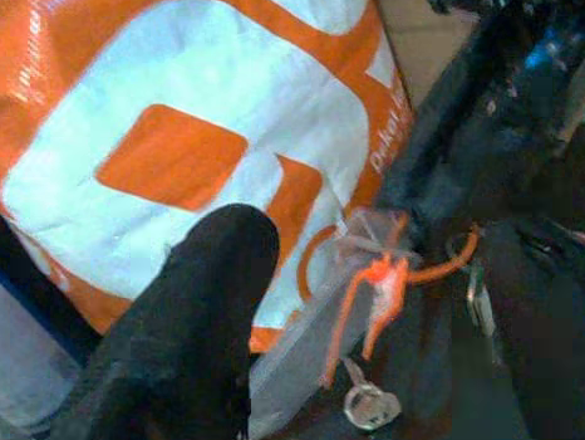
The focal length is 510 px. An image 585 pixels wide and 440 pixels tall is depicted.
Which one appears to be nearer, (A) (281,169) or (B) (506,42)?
(B) (506,42)

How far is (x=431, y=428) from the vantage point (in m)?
0.280

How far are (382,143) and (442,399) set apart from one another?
0.191 metres

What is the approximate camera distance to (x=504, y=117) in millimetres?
120

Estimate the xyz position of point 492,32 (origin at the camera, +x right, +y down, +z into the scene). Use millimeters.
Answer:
(55, -51, 131)

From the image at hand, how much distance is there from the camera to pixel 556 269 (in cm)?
7.4

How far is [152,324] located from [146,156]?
211 mm

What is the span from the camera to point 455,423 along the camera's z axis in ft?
0.907

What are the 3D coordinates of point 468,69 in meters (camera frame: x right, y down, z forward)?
(0.048, -0.041, 0.132)

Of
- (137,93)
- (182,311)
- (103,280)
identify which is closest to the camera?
(182,311)

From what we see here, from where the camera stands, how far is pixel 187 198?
0.280 m

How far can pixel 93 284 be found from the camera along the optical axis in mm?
298

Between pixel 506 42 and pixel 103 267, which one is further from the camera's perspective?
pixel 103 267

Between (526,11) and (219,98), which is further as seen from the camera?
(219,98)

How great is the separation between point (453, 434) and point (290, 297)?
0.125 metres

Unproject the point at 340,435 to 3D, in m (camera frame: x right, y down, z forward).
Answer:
(0.028, 0.126, 0.298)

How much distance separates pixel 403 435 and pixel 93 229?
0.203 meters

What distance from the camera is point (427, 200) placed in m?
0.127

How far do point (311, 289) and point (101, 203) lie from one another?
0.470 ft

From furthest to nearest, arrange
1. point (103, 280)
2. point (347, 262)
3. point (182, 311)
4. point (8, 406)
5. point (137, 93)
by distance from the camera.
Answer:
point (8, 406) → point (103, 280) → point (137, 93) → point (347, 262) → point (182, 311)

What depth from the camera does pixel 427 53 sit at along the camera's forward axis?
1.326 feet

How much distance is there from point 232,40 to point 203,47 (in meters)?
0.018

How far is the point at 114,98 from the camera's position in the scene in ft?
0.827
